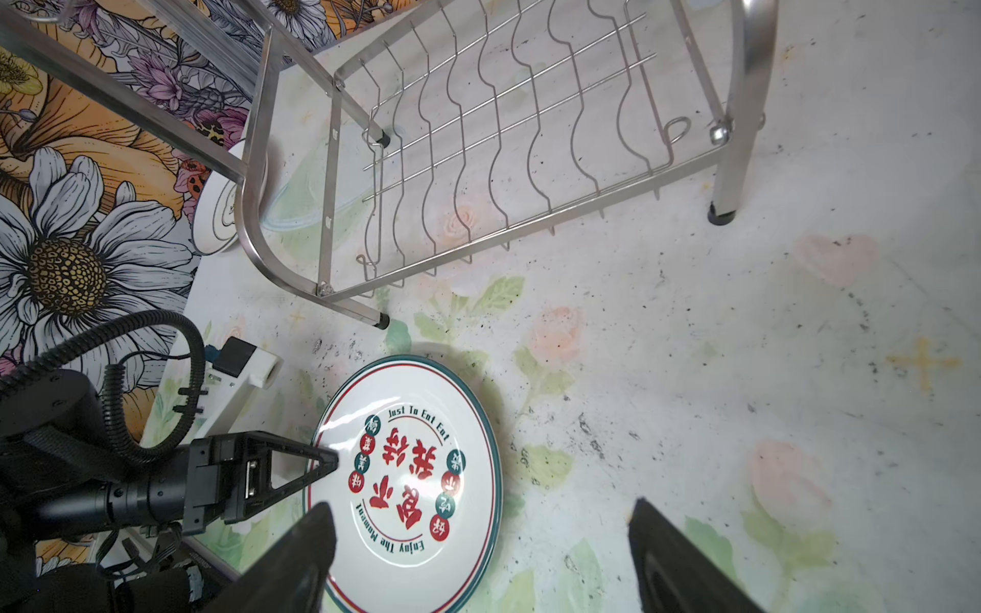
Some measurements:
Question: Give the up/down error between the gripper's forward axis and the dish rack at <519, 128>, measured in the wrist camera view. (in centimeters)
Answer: Up: 9 centimeters

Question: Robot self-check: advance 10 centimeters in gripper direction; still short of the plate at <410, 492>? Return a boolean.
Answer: True

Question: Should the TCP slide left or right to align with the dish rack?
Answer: Right

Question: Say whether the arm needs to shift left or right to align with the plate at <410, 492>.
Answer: Left

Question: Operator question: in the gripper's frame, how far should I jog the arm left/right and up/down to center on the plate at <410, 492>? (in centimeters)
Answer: Left: 6 centimeters, down: 17 centimeters

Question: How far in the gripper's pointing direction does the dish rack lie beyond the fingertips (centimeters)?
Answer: About 32 centimeters

